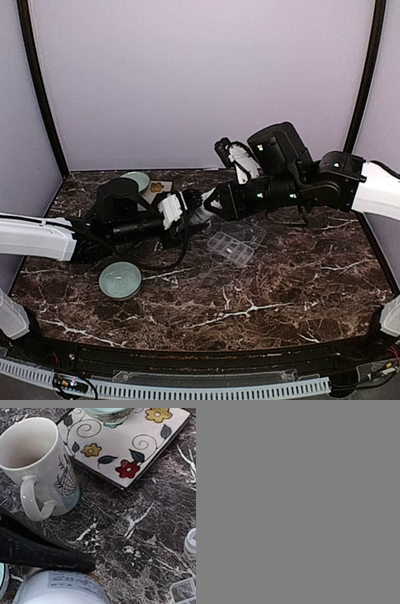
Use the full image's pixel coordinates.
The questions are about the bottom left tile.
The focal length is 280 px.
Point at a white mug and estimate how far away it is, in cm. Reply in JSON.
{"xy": [37, 463], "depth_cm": 32.5}
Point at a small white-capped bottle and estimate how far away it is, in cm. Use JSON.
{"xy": [194, 541], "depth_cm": 31.4}
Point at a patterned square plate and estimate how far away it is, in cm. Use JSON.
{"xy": [151, 430], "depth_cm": 45.5}
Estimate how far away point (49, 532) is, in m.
0.439
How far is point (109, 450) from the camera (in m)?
0.465
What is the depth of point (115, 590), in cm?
36.7
